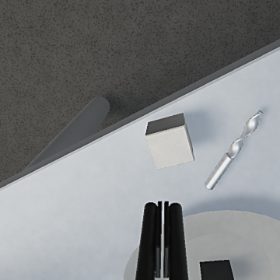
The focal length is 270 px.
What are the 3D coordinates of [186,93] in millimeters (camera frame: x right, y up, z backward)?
(43, 42, -242)

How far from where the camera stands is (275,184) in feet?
0.880

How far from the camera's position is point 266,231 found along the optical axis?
0.910 ft

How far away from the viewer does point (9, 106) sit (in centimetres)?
128.1

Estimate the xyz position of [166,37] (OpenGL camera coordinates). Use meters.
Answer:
(0.107, 0.415, -1.083)

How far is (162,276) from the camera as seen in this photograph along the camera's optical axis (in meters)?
0.329

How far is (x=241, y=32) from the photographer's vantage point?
3.429 ft

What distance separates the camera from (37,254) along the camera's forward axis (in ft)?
1.114

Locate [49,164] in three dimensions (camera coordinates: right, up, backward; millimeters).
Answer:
(-92, -25, -287)

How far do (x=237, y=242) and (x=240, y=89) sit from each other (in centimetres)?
17.4

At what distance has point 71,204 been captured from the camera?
0.996 feet

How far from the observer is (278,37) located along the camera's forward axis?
40.78 inches

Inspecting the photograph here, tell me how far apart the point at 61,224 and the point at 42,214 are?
0.024 metres

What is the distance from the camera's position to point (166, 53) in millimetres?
1109
